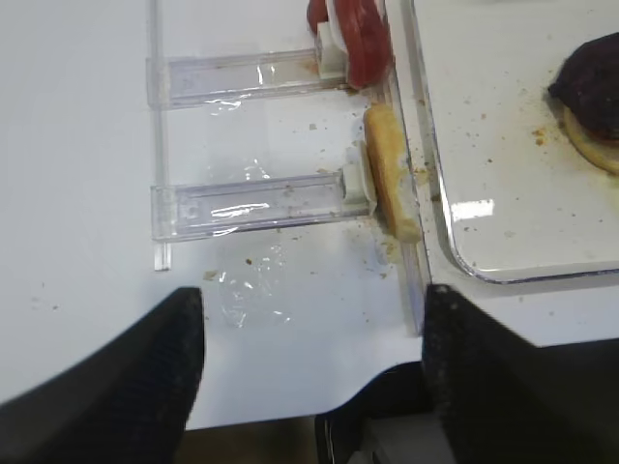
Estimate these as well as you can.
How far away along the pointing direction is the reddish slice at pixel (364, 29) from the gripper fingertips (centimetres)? 23.2 cm.
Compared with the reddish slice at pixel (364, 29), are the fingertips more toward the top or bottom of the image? Bottom.
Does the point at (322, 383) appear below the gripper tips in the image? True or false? True.
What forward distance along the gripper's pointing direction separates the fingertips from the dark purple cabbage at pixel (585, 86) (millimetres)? 225 mm.
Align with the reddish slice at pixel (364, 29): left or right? Right.
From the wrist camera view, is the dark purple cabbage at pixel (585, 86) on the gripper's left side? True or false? False.
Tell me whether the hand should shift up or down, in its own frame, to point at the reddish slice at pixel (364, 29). Up.
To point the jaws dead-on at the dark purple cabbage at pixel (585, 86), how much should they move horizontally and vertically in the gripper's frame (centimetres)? Right by 18.6 cm and up by 3.0 cm.
